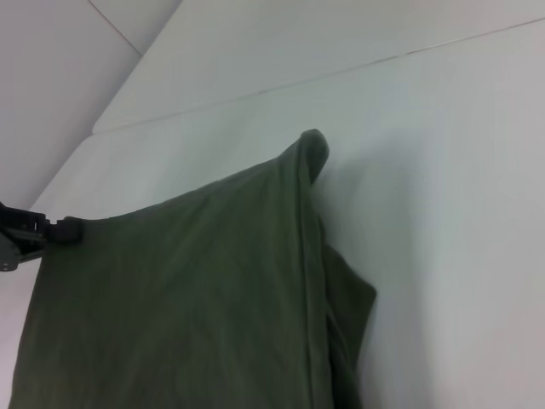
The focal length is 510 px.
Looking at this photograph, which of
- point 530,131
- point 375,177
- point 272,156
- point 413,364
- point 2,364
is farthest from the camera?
point 2,364

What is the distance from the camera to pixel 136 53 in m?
0.965

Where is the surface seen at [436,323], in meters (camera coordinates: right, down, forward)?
(0.080, 0.060, 0.263)

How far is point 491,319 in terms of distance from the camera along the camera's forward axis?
0.811 feet

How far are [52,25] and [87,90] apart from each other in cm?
11.5

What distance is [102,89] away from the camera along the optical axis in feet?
3.012

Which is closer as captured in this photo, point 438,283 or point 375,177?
point 438,283

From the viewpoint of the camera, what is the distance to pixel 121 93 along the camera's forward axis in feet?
2.924

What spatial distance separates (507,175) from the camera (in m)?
0.294

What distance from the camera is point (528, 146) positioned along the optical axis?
0.298 metres

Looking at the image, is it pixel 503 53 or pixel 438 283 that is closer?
pixel 438 283

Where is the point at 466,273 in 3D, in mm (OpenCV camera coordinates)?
(98, 35, 270)

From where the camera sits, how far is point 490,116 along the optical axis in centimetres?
33.1

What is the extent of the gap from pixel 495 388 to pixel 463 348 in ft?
0.078

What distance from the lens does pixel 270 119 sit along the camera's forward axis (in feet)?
1.657

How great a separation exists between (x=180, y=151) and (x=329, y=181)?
0.256 metres

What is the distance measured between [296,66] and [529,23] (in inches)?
9.35
